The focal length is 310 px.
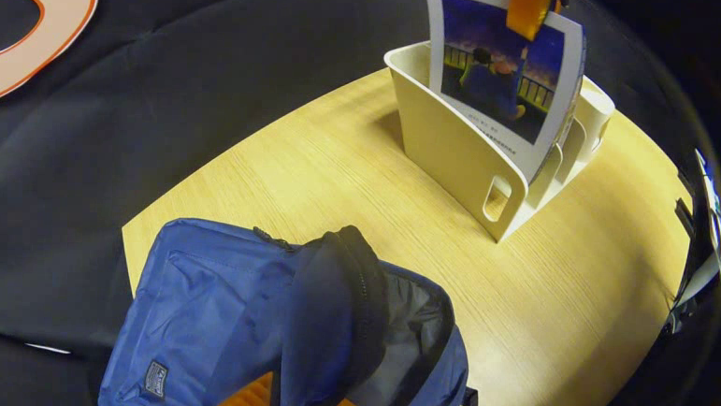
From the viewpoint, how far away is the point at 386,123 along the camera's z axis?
548mm

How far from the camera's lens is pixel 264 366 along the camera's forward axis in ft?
0.785

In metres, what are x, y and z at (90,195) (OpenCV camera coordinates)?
(-0.480, -0.043, 0.384)

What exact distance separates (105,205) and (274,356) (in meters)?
0.480

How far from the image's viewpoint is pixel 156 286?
280mm

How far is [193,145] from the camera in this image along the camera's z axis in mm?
498

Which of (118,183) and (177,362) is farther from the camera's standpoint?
(118,183)

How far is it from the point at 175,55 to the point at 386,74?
1.495 feet

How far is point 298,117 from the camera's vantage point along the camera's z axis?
596 millimetres

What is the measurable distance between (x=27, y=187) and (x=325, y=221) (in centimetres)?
51.3

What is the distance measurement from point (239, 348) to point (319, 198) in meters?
0.281

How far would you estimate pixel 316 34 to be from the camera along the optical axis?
1.582ft

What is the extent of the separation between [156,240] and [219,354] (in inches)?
7.10

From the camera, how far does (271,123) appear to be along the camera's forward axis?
23.40 inches

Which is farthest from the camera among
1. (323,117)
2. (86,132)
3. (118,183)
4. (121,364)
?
(323,117)

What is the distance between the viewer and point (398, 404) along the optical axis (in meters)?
0.214

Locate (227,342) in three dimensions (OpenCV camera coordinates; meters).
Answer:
(-0.134, 0.167, 0.259)

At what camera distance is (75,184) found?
345 mm

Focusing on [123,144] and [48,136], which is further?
[123,144]

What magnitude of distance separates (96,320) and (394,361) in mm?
740

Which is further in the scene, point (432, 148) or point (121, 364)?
point (432, 148)

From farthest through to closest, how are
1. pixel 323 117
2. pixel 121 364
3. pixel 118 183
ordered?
pixel 323 117 > pixel 118 183 > pixel 121 364

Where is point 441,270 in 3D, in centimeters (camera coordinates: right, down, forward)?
(10.9, 9.3, 37.1)
